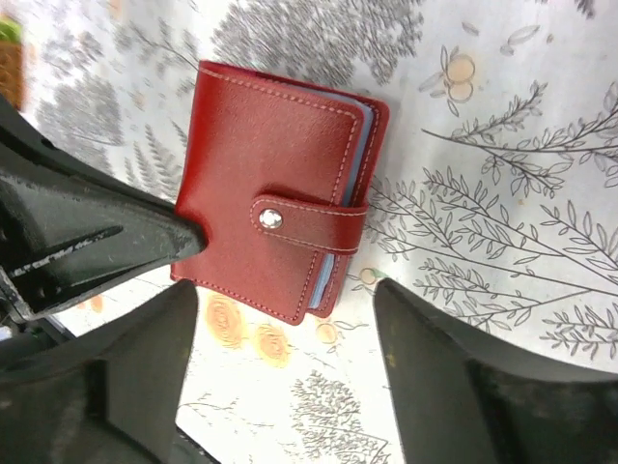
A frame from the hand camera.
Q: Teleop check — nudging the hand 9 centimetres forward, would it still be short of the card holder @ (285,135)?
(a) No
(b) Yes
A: a
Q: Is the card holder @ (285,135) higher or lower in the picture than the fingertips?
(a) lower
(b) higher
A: b
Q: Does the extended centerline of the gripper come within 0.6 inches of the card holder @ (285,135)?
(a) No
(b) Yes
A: a
